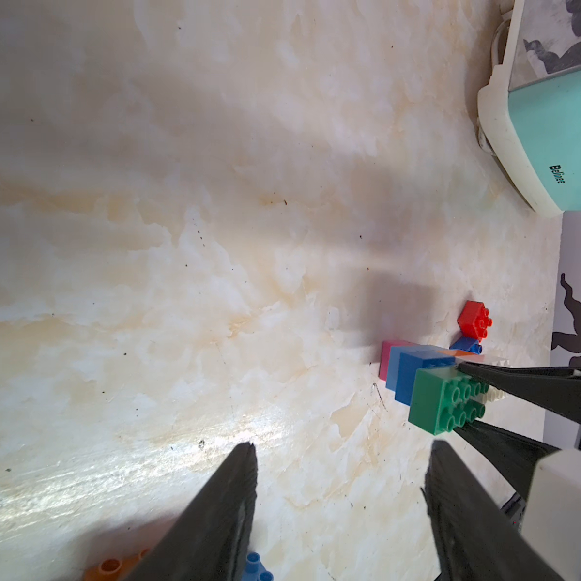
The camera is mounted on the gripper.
Compared with the jaws, the loose red brick at <474, 318> is off to the right.
The gripper's remaining advance to be level with the loose red brick at <474, 318> is 0.240 m.
Looking down the gripper's axis, the fingertips are behind the green oblong brick at <443, 405> by 0.083 m.
Horizontally, the green oblong brick at <443, 405> is offset from the gripper to the right.
